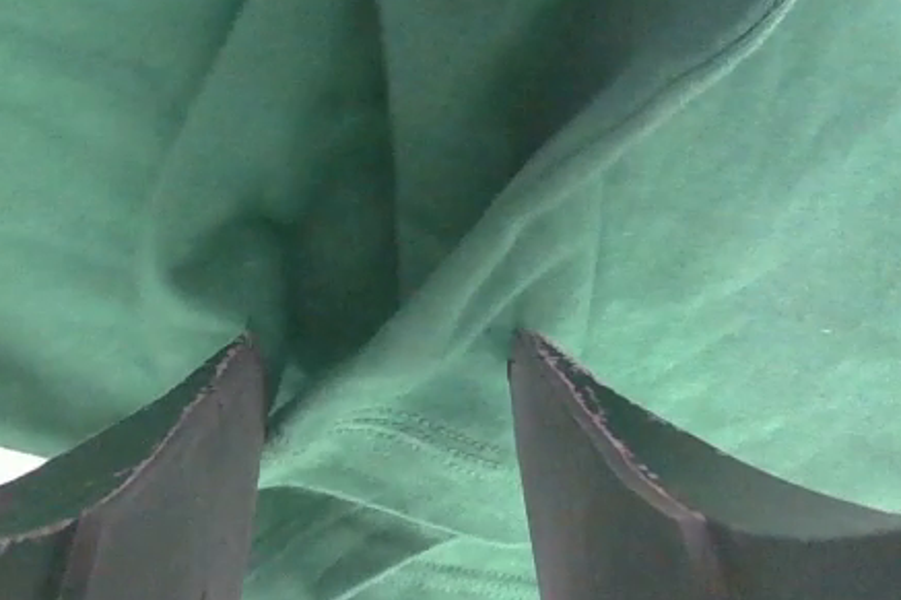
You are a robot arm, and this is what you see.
Question: How far off are the gripper fingertips from the green cloth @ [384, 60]? Use a full sentence.
Answer: The green cloth sits 5.2 centimeters from the gripper's fingertips.

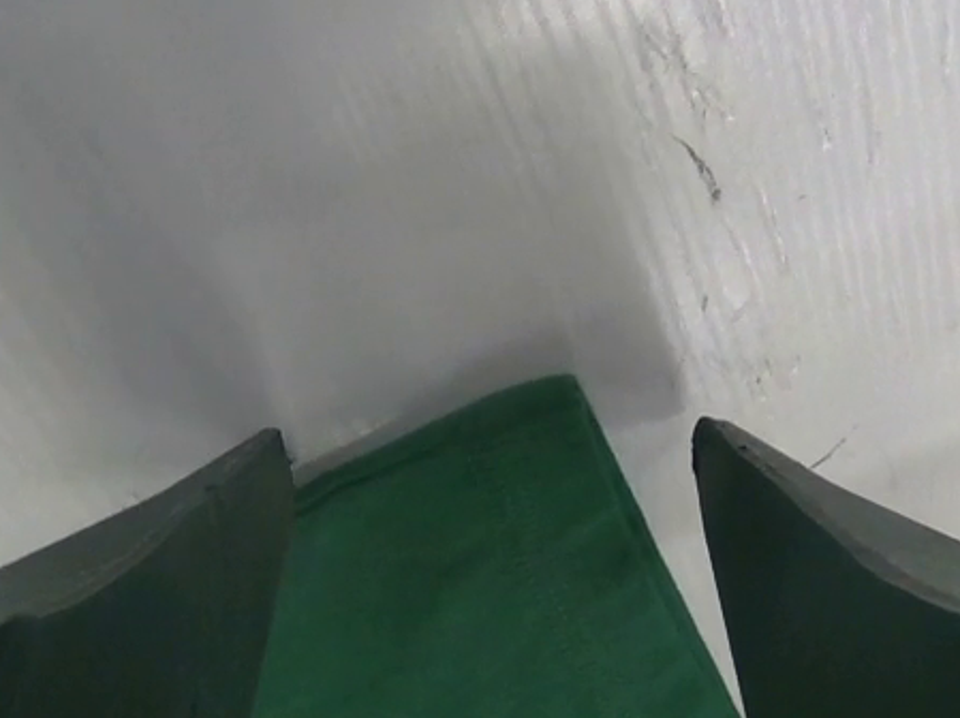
Question: How far off are the gripper fingertips from the green cloth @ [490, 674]? Use a full sentence.
Answer: The green cloth sits 6.4 centimeters from the gripper's fingertips.

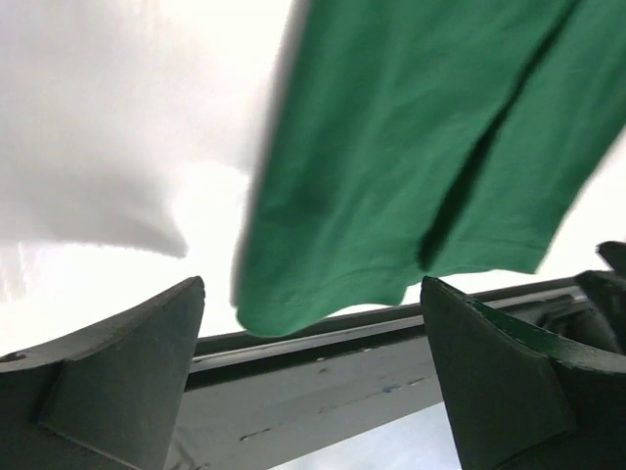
Question: How far off are the gripper fingertips from the green cloth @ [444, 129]? Use a full sentence.
Answer: The green cloth sits 9.1 centimeters from the gripper's fingertips.

